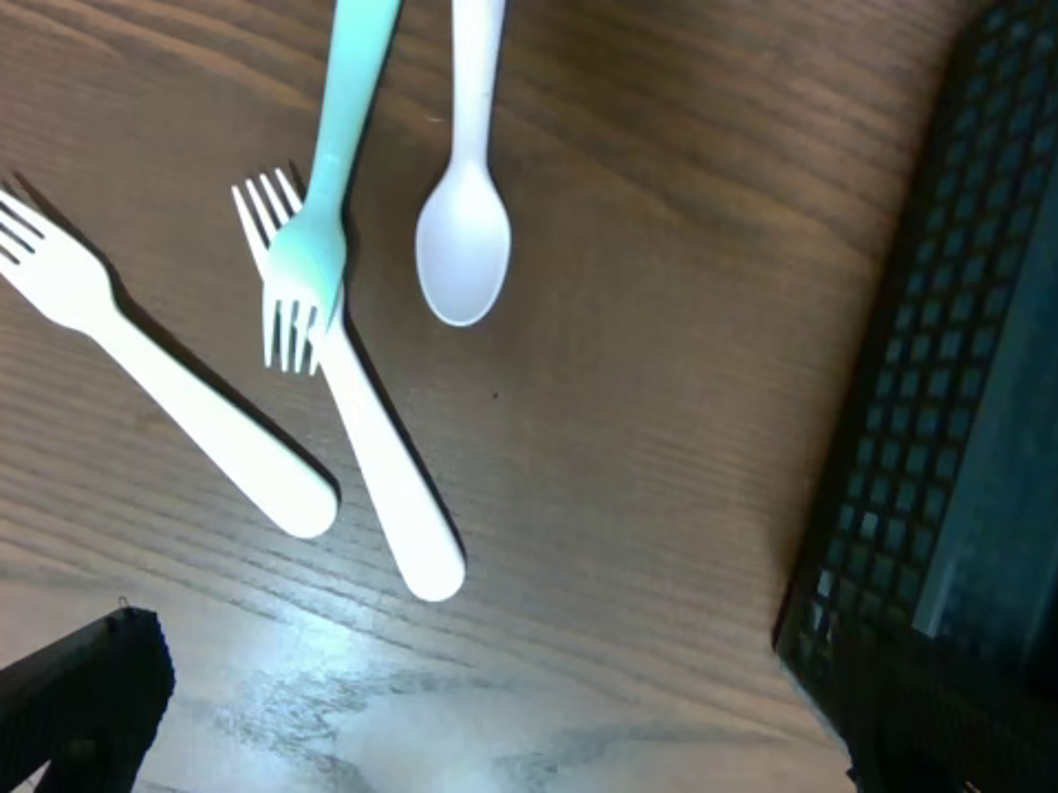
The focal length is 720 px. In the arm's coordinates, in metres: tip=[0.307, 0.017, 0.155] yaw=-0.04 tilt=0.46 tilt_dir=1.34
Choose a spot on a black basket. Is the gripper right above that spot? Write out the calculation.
Black basket: at (984, 631)
Spot straight below the gripper: (445, 489)
Error right in the image ≈ 0.209 m
Error up in the image ≈ -0.056 m
Image right, in the arm's axes = (cos(yaw), sin(yaw)) = (cos(-0.04), sin(-0.04)) = (0.999, -0.040)
Image up, in the arm's axes = (-sin(yaw), cos(yaw)) = (0.040, 0.999)
Move = error right × image right + error up × image up = 0.209 × (0.999, -0.040) + (-0.056) × (0.040, 0.999) = (0.207, -0.064) m
Goal = tip + move = (0.307, 0.017) + (0.207, -0.064) = (0.514, -0.047) m
Length of the move = √(0.207² + (-0.064)²) = 0.217 m
Lined up (within 0.02 m)? 0.217 ≥ 0.02, so no
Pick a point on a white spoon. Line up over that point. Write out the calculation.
White spoon: at (466, 227)
Spot straight below the gripper: (445, 489)
Error right in the image ≈ 0.006 m
Error up in the image ≈ 0.093 m
Image right, in the arm's axes = (cos(yaw), sin(yaw)) = (cos(-0.04), sin(-0.04)) = (0.999, -0.040)
Image up, in the arm's axes = (-sin(yaw), cos(yaw)) = (0.040, 0.999)
Move = error right × image right + error up × image up = 0.006 × (0.999, -0.040) + 0.093 × (0.040, 0.999) = (0.010, 0.093) m
Goal = tip + move = (0.307, 0.017) + (0.010, 0.093) = (0.317, 0.110) m
Length of the move = √(0.010² + 0.093²) = 0.094 m
Lined up to begin with (within 0.02 m)? 0.094 ≥ 0.02, so no
